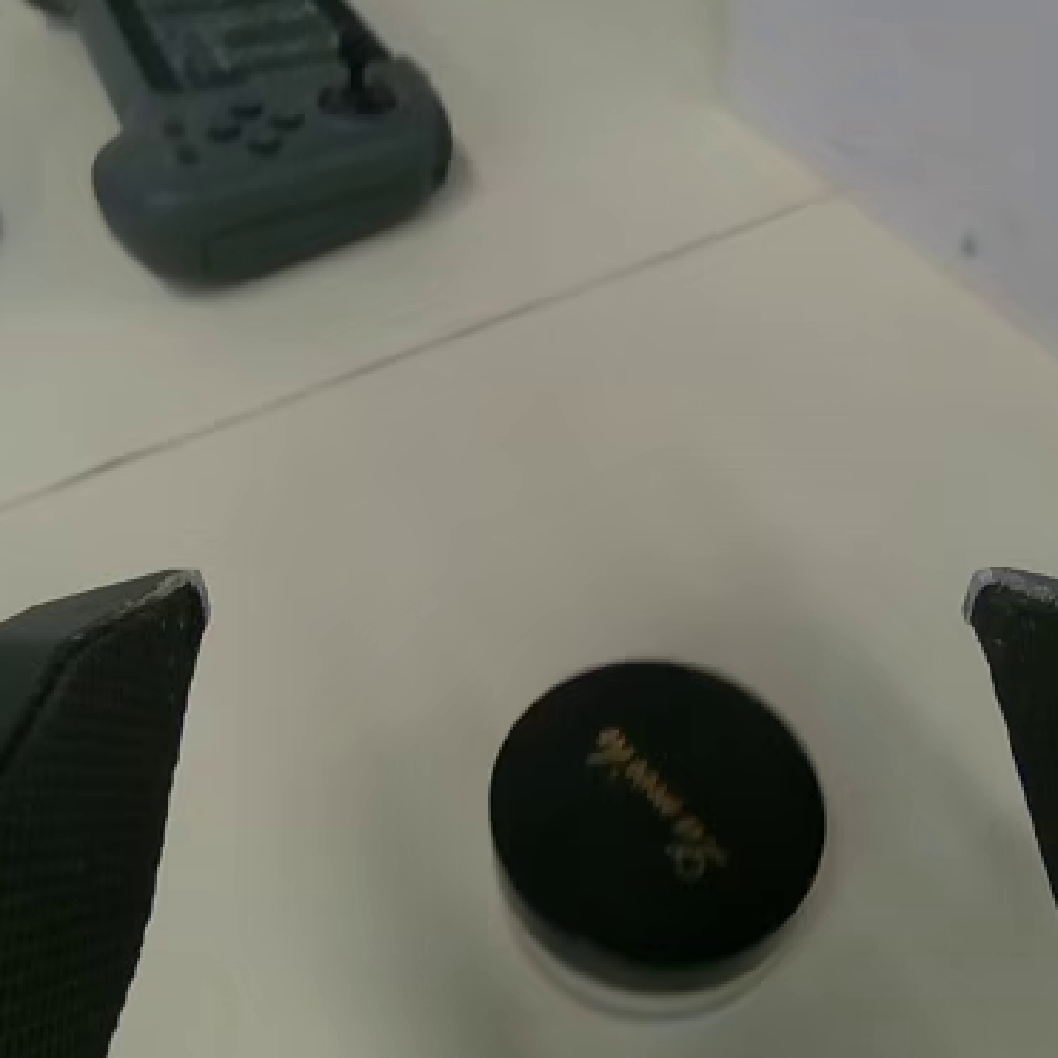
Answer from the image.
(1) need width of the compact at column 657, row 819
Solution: 49 mm
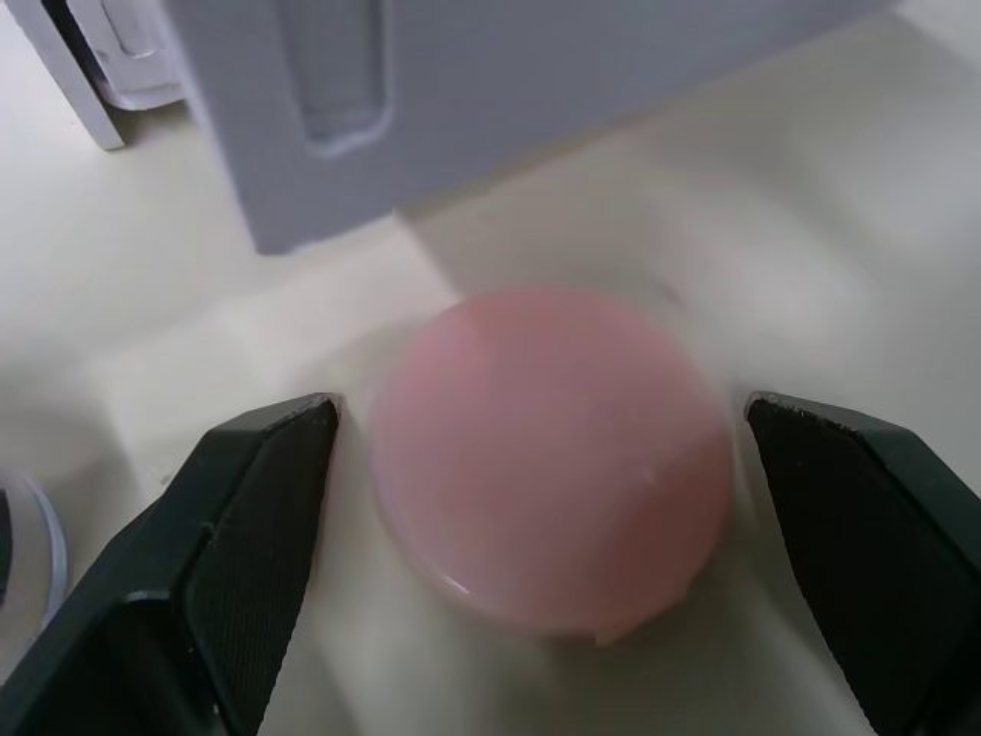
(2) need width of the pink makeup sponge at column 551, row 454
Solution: 53 mm
